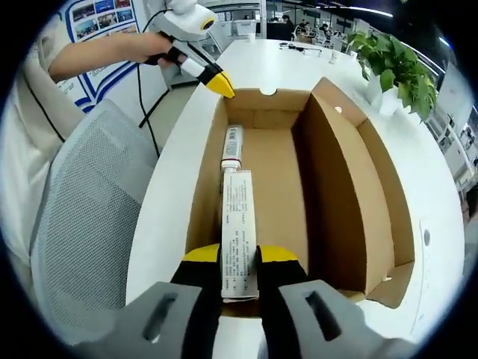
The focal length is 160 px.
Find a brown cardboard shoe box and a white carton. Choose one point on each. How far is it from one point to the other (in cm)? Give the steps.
Brown cardboard shoe box: pixel (331, 202), depth ~ 16.6 cm
White carton: pixel (237, 254), depth ~ 10.7 cm
Gap across the image ~ 11.6 cm
Depth gap = 16.6 - 10.7 = 5.9 cm
Distance = sqrt(gap across the image**2 + depth gap**2) = sqrt(11.6**2 + 5.9**2) = 13.0 cm
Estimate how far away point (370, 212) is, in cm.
11.9
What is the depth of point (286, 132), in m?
0.289
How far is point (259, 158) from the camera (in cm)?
25.8
